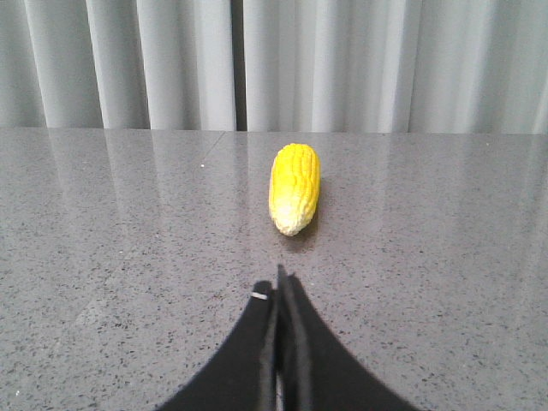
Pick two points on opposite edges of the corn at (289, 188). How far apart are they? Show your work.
Actual size ≈ 4.7 cm
Opposite edges: (269, 187), (319, 191)
Apparent size = sqrt((319 - 269)^2 + (191 - 187)^2) = 50 px
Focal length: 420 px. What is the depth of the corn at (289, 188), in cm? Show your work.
Distance = focal length * actual size / apparent size = 420 * 4.7 / 50 = 39.5 cm
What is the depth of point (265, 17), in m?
0.69
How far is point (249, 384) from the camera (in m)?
0.07
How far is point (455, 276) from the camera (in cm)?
30.8
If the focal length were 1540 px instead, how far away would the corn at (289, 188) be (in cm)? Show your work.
Distance = focal length * actual size / apparent size = 1540 * 4.7 / 50 = 144.8 cm
